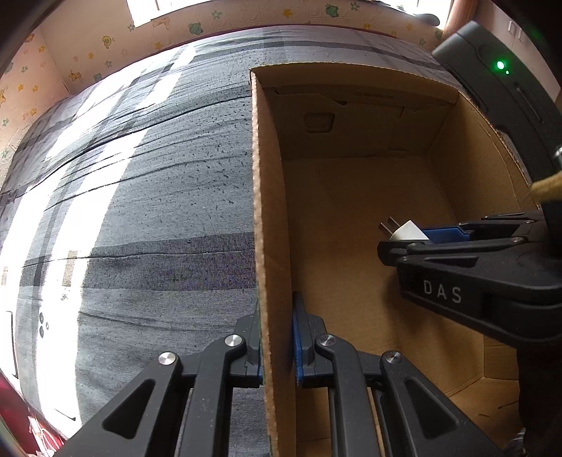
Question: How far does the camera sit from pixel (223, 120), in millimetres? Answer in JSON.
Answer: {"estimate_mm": 273}

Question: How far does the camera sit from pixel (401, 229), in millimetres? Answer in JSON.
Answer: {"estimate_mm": 143}

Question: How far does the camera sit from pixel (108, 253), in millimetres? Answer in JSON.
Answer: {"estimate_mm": 200}

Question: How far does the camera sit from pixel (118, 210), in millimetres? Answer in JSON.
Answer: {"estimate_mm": 226}

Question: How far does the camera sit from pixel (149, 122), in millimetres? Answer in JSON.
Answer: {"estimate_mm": 305}

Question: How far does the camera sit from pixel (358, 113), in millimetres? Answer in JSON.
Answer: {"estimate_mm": 171}

